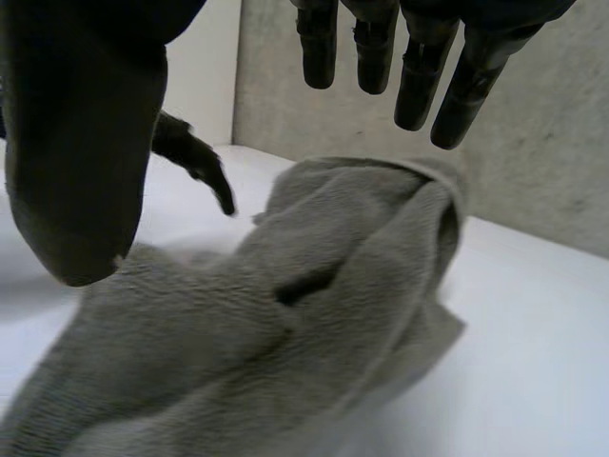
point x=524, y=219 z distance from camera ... 0.667 m
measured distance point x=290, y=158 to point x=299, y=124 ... 0.087 m
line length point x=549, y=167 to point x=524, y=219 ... 0.098 m
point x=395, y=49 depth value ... 0.720 m
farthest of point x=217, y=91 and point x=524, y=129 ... Point x=217, y=91
